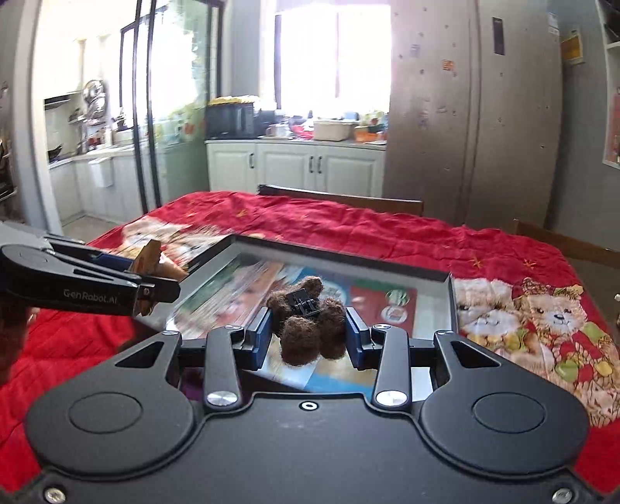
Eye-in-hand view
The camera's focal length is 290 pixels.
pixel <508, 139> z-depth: 3.5ft
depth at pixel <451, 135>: 3.9ft
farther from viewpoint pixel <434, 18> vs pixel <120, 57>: Pixel <120, 57>
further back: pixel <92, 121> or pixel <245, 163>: Pixel <92, 121>
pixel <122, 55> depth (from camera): 8.3ft
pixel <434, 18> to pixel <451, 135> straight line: 2.0ft
